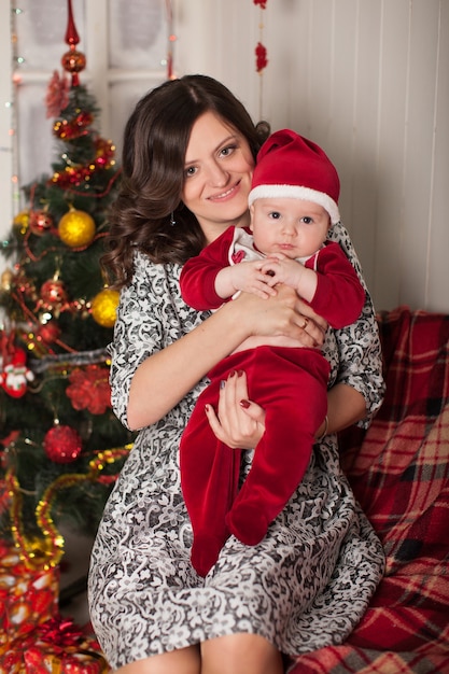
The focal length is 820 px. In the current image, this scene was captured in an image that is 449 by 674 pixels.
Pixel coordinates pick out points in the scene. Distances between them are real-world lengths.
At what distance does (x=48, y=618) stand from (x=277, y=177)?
1.46m

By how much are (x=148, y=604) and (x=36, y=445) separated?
1.43 meters

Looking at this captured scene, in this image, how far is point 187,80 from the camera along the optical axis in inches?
79.5

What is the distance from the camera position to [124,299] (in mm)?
1938

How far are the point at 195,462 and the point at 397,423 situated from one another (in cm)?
63

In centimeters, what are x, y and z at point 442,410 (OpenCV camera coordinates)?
(51, 17, 194)

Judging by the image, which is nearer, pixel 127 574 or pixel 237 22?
pixel 127 574

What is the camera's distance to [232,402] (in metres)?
1.58

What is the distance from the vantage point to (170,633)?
1400 mm

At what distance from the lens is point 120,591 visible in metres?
1.55

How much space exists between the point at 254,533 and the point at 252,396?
261 mm

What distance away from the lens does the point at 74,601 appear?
2.85 meters

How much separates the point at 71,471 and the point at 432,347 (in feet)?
4.37

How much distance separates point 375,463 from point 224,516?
55cm

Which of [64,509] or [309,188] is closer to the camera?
[309,188]

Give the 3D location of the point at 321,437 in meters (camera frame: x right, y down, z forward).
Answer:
(0.21, 0.22, 1.76)

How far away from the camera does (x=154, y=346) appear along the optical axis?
6.15 feet

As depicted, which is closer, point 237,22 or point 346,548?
point 346,548

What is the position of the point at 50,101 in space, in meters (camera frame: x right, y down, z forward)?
(-0.59, -0.80, 2.79)

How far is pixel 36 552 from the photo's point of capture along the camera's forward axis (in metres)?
2.66

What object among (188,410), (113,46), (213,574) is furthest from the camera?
(113,46)

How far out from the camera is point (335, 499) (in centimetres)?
176

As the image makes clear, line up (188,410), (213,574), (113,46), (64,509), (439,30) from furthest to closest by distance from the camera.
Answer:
1. (113,46)
2. (64,509)
3. (439,30)
4. (188,410)
5. (213,574)
